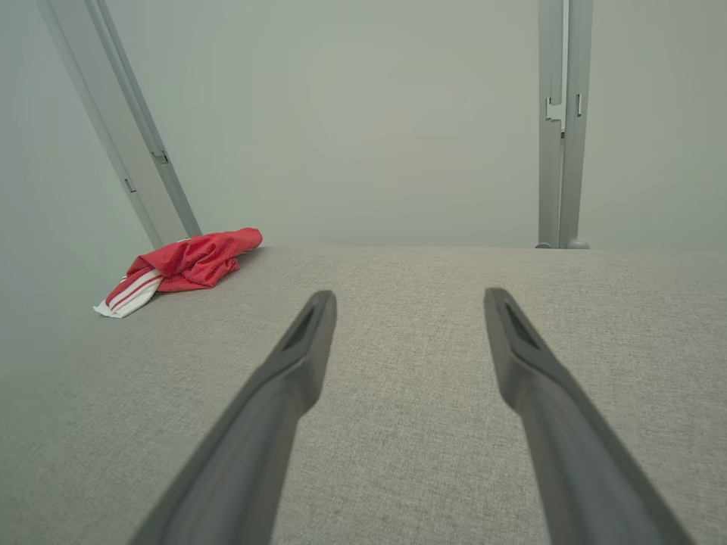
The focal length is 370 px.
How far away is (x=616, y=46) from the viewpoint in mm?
489

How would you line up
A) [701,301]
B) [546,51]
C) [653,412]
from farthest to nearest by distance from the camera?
[546,51] → [701,301] → [653,412]

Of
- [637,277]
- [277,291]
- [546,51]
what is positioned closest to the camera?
[637,277]

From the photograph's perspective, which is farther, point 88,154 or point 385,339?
point 88,154

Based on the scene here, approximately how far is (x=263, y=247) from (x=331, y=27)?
41.2cm

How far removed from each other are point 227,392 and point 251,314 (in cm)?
11.1

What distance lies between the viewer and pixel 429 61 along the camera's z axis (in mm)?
608

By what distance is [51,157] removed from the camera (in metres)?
0.807

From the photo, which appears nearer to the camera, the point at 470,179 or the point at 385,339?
the point at 385,339

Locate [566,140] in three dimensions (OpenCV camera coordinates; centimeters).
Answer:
(32.6, -21.3, 56.8)

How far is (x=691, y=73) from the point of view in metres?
0.460

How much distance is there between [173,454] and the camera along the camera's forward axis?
0.857 ft

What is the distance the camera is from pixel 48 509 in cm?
25.0

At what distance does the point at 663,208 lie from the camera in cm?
54.4

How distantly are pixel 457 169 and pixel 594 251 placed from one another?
339mm

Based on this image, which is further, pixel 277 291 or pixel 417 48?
pixel 417 48

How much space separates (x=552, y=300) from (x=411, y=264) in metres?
0.163

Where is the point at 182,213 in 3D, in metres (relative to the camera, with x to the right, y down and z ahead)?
(-0.482, -0.160, 1.040)

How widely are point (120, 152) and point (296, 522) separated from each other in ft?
3.254

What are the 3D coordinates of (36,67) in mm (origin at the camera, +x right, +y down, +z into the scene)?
(-658, -413, 770)

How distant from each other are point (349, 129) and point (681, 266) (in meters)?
0.588

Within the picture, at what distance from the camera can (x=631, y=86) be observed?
0.501 metres

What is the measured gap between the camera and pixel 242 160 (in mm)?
881
